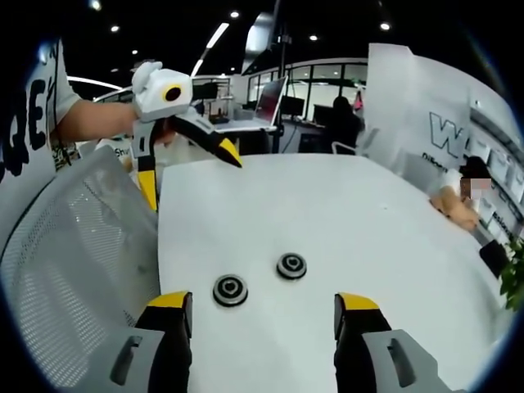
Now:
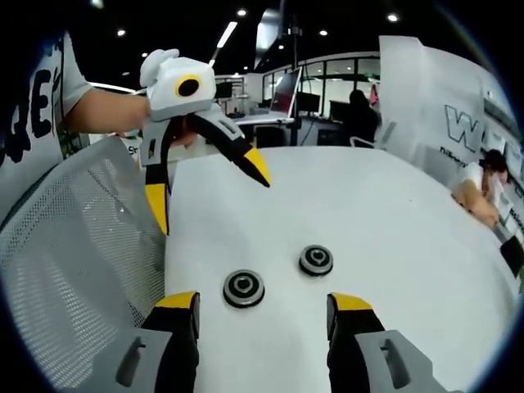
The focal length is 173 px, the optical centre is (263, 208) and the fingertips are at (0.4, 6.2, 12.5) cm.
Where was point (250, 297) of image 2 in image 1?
[235, 298]
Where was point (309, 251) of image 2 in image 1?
[285, 258]
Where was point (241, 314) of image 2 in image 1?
[228, 313]
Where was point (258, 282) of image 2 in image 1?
[242, 285]
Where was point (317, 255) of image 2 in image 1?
[292, 262]
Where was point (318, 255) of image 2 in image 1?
[293, 261]
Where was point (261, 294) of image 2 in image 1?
[245, 295]
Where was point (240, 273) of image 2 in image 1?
[227, 278]
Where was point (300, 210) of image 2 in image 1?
[279, 218]
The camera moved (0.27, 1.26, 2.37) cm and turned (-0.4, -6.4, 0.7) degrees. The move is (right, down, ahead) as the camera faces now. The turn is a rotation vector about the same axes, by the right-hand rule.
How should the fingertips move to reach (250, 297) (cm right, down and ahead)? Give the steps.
Same point in image 1: (235, 298)
Lens distortion: too large to triangulate
Estimated depth ≈ 15.4 cm
Right of the camera ≈ -1.3 cm
Down from the camera ≈ 8.7 cm
From the fingertips = (right, down, depth) - fingertips = (-1.3, 8.7, 15.4) - (0.4, 6.2, 12.5) = (-1.7, 2.5, 2.9) cm
Would the fingertips close on that exact spot? no
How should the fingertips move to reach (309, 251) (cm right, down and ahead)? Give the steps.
Same point in image 1: (285, 258)
Lens distortion: small
Corrected for the turn = (285, 258) rotated by (0.4, 6.4, -0.7) degrees = (306, 257)
Shift in y = 257 - 251 = 6 px, too small to triangulate
Estimated depth ≈ 20.5 cm
Right of the camera ≈ 5.6 cm
Down from the camera ≈ 5.3 cm
From the fingertips = (right, down, depth) - fingertips = (5.6, 5.3, 20.5) - (0.4, 6.2, 12.5) = (5.2, -0.9, 8.0) cm
Would the fingertips close on that exact spot? no
